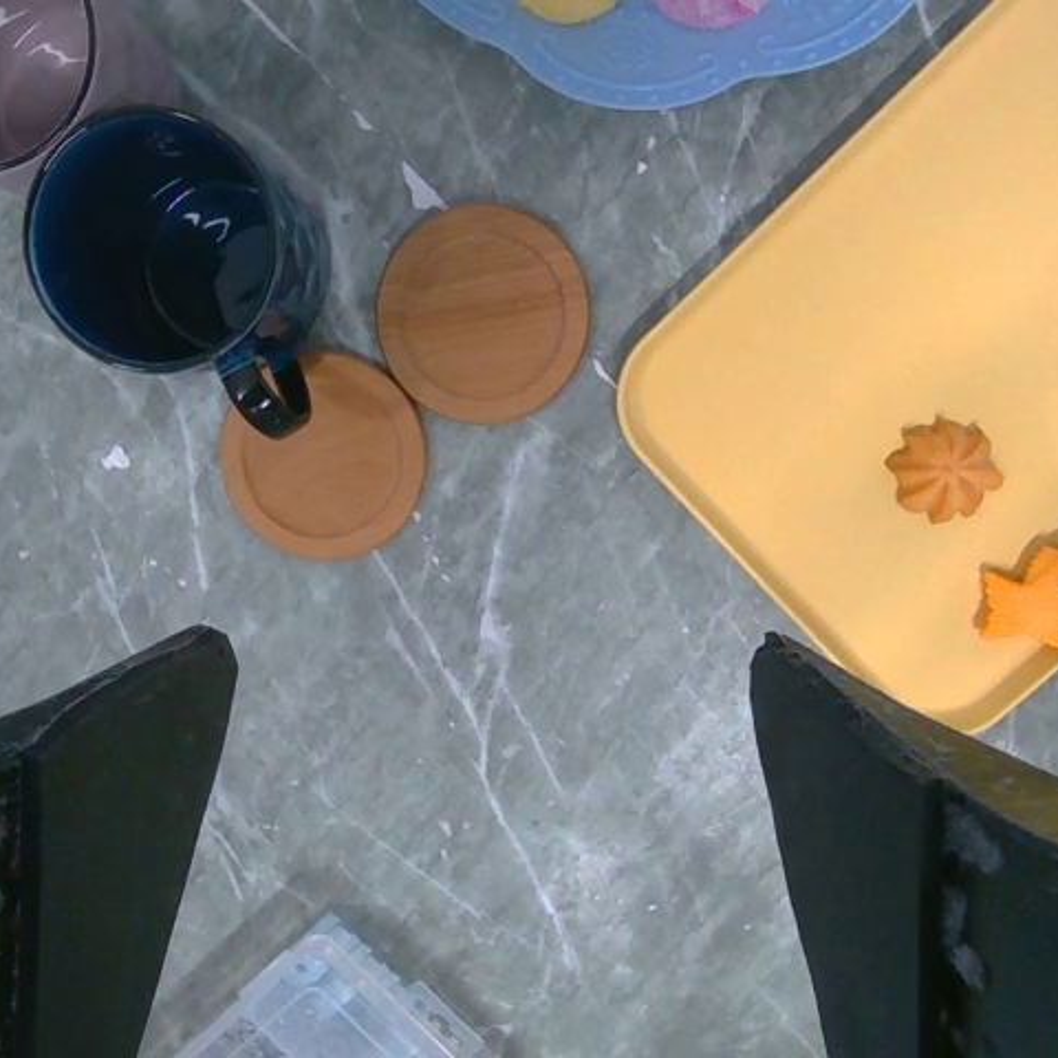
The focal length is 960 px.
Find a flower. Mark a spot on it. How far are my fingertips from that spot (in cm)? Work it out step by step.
Where the fingertips would meet: pixel (485, 647), depth ~ 14.9 cm
Flower: pixel (944, 468), depth ~ 39.3 cm
Forward = object depth - fingertip depth = 39.3 - 14.9 = 24.4 cm
Right of the fingertips ~ 18.0 cm
Down from the fingertips ~ -4.5 cm
Straight-line distance = sqrt(forward**2 + right**2 + down**2) = sqrt(24.4**2 + 18.0**2 + (-4.5)**2) = 30.7 cm
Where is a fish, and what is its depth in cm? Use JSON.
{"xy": [1056, 591], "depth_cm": 38.9}
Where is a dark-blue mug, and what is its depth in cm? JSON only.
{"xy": [170, 241], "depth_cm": 39.8}
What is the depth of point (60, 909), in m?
0.095
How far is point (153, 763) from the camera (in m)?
0.118
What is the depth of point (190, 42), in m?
0.395
